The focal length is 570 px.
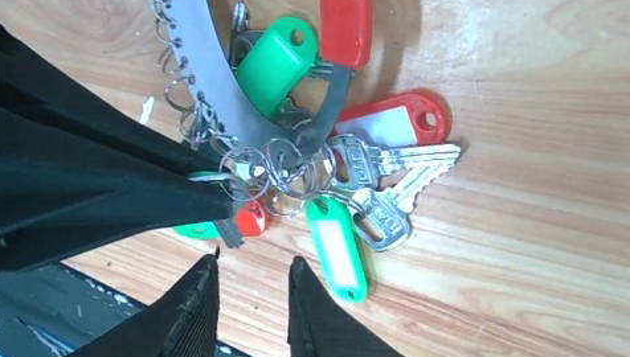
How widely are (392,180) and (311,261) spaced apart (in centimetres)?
5.6

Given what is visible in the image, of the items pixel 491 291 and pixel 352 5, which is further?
pixel 491 291

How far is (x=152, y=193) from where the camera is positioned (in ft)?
0.545

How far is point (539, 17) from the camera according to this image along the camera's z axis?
0.173 meters

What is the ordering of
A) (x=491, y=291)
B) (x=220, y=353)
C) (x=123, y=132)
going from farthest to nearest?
(x=220, y=353)
(x=491, y=291)
(x=123, y=132)

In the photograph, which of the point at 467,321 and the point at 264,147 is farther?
the point at 467,321

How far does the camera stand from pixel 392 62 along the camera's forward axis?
20.1 centimetres

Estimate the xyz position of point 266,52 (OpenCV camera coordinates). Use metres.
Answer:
(-0.018, -0.047, 0.213)

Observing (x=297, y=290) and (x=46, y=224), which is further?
(x=46, y=224)

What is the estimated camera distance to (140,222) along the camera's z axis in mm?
181

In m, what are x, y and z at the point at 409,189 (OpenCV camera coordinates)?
(0.034, 0.004, 0.212)

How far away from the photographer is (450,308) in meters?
0.218

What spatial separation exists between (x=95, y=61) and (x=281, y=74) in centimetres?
12.2

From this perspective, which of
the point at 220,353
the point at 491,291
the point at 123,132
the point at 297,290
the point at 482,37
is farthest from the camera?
the point at 220,353

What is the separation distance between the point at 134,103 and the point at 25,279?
7.68 inches

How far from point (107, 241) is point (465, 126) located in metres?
0.124

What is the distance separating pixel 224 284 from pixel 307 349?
20.0 cm

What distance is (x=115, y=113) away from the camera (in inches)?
6.33

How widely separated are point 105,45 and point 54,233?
0.129 metres

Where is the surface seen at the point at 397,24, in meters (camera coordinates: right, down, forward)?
(0.027, -0.052, 0.196)

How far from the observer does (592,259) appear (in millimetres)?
186

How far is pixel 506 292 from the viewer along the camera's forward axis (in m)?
0.204

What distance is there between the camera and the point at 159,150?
167 mm
